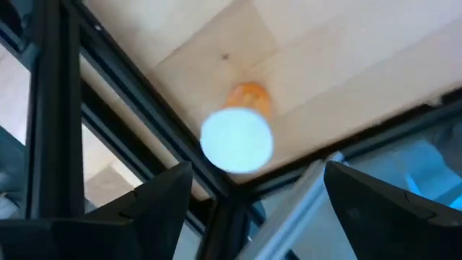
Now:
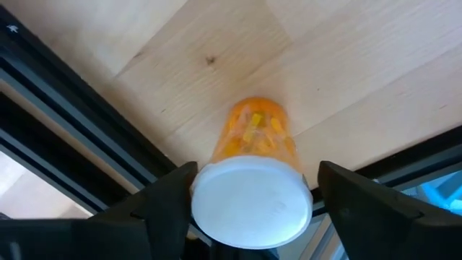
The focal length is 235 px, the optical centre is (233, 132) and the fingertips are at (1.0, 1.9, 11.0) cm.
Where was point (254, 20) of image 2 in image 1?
[256, 32]
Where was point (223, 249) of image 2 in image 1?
[223, 203]
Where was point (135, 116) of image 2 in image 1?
[168, 93]
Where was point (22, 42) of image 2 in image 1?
[102, 37]
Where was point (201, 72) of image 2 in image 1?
[218, 65]
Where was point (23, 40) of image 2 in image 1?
[103, 37]
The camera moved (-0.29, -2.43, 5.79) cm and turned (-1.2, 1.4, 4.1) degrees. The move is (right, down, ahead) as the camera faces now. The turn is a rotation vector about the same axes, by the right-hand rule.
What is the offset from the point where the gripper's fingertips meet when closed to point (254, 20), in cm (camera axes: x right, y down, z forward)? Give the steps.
In image 1: (256, 32)
Lens distortion: small
Corrected for the turn = (256, 32) rotated by (1.2, -1.4, -4.1) degrees = (243, 25)
Parallax in x = 243 - 254 = -11 px
Pixels from centre = 243 - 233 = 10 px
Depth = (focal length · move right - pixels from centre · move ahead) / parallax = (235 · (-0.29) - 10 · 5.79) / (-11) = (-68.15 - 57.9) / (-11) = -126.05 / (-11) = 11.5 cm
Right of the camera = (x - centre x) · depth / focal length = (254 - 233) · 11.5 / 235 = 1.0 cm
Down from the camera = (y - centre y) · depth / focal length = (20 - 132) · 11.5 / 235 = -5.5 cm
From the fingertips = (right, down, depth) - fingertips = (1.0, -5.5, 11.5) - (1.0, 1.9, 11.0) = (0.0, -7.4, 0.5) cm
Between the fingers? no
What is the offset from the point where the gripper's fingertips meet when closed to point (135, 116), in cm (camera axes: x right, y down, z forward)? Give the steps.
In image 1: (168, 93)
Lens distortion: small
Corrected for the turn = (168, 93) rotated by (1.2, -1.4, -4.1) degrees = (159, 93)
Parallax in x = 159 - 135 = 24 px
Pixels from centre = 159 - 233 = -74 px
Depth = (focal length · move right - pixels from centre · move ahead) / parallax = (235 · (-0.29) - (-74) · 5.79) / 24 = (-68.15 - (-428.46)) / 24 = 360.31 / 24 = 15.0 cm
Right of the camera = (x - centre x) · depth / focal length = (135 - 233) · 15.0 / 235 = -6.3 cm
Down from the camera = (y - centre y) · depth / focal length = (116 - 132) · 15.0 / 235 = -1.0 cm
From the fingertips = (right, down, depth) - fingertips = (-6.3, -1.0, 15.0) - (1.0, 1.9, 11.0) = (-7.3, -2.9, 4.0) cm
Between the fingers? no
